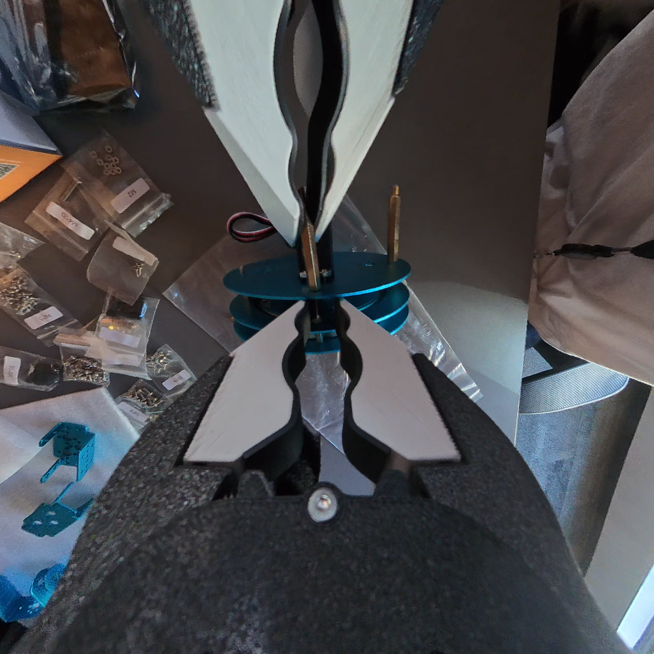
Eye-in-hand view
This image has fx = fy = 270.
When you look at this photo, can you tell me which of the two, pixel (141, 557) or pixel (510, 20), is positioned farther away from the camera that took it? Pixel (510, 20).
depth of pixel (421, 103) Roughly 20.3 cm.
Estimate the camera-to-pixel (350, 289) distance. Roughly 13.6 cm.
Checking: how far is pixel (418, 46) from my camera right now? Roughly 8.4 cm.
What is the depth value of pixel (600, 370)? Roughly 49.2 cm.
